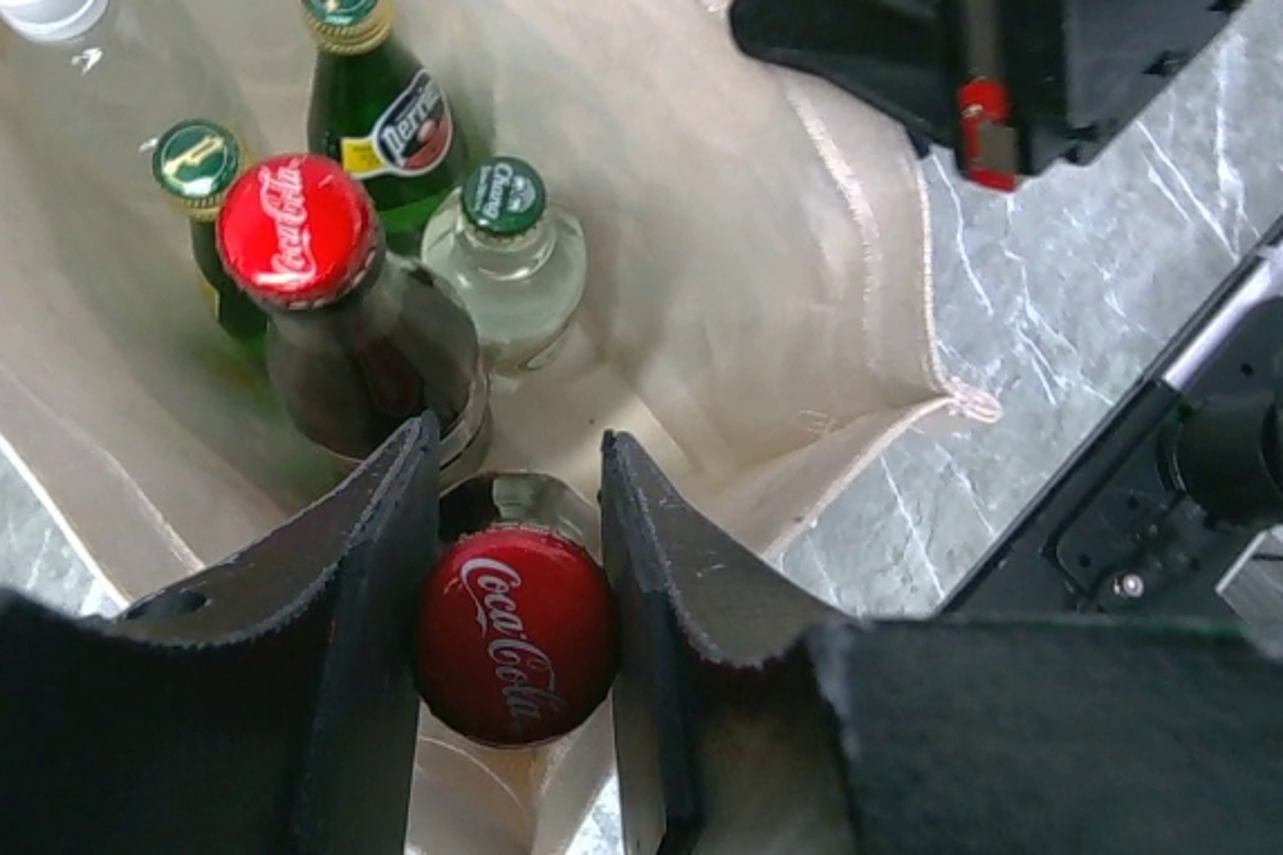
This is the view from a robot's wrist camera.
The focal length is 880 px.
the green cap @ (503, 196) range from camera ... 11.1 inches
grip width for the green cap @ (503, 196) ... 1.0 inches
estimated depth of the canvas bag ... 11.5 inches
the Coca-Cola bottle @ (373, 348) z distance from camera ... 7.9 inches
